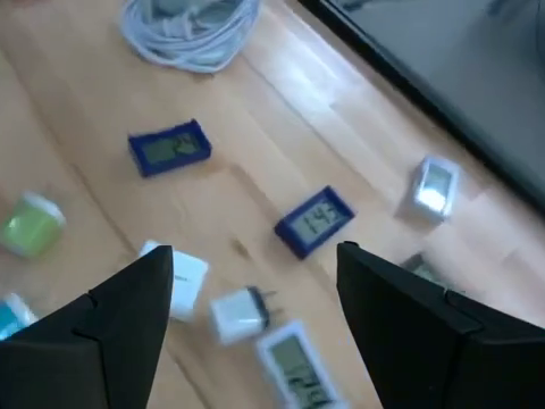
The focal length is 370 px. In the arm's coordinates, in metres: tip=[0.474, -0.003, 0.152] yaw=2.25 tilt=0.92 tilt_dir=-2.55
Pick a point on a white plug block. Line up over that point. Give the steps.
White plug block: pixel (190, 267)
Going straight down, the gripper lands at: (214, 356)
Offset right in the picture ≈ -0.020 m
Offset up in the picture ≈ 0.050 m
Picture right, in the arm's axes = (cos(yaw), sin(yaw)) = (cos(2.25), sin(2.25)) = (-0.628, 0.778)
Picture up, in the arm's axes = (-sin(yaw), cos(yaw)) = (-0.778, -0.628)
Move = offset right × picture right + offset up × picture up = -0.020 × (-0.628, 0.778) + 0.050 × (-0.778, -0.628) = (-0.026, -0.047) m
Goal = tip + move = (0.474, -0.003) + (-0.026, -0.047) = (0.448, -0.050) m
Distance to move = √((-0.026)² + (-0.047)²) = 0.054 m
Lined up before the move (within 0.02 m)? 0.054 ≥ 0.02, so no
